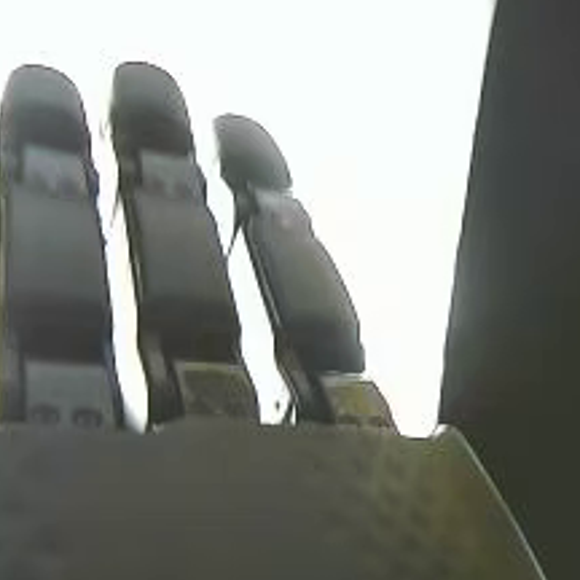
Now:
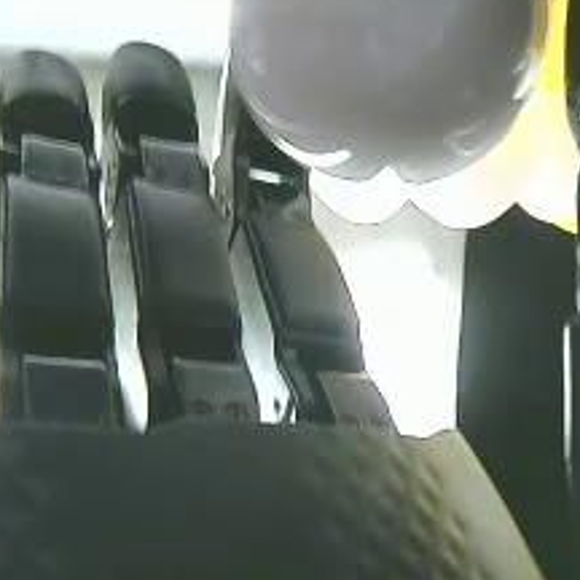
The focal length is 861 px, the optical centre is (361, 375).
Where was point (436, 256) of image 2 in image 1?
out of view
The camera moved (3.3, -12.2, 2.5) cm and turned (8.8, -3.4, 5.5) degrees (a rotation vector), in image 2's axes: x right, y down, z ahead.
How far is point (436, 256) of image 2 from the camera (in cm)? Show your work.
Match in image 1: out of view, so can't triangulate
Estimated depth ~ 49.8 cm
